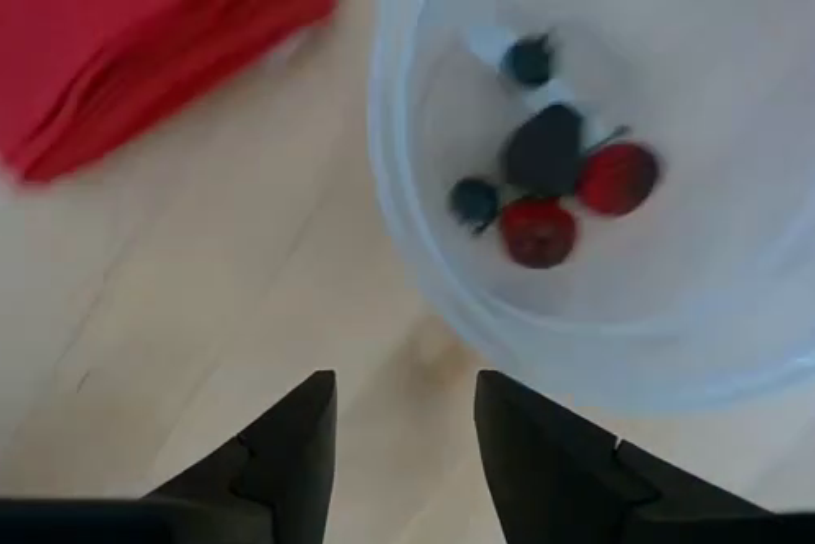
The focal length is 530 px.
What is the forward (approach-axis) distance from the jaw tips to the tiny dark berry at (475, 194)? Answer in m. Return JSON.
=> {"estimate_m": 0.074}
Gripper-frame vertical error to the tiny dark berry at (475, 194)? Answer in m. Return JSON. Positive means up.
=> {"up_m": 0.030}
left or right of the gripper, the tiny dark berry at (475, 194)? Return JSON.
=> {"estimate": "right"}
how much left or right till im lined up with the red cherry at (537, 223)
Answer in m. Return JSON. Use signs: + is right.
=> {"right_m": 0.050}
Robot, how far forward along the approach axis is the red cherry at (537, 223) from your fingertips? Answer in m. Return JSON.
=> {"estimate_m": 0.066}
